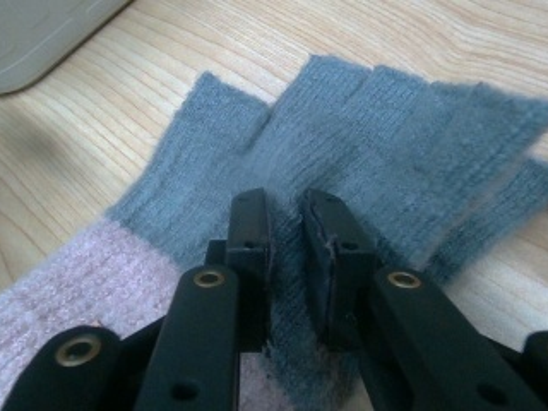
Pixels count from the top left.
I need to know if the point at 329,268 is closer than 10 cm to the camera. yes
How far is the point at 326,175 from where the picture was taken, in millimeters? 114 mm
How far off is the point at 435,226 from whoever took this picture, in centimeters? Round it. 10 cm
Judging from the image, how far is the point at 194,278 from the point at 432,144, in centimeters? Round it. 7 cm
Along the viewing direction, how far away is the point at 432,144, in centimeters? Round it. 10 cm
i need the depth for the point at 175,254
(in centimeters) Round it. 11 cm
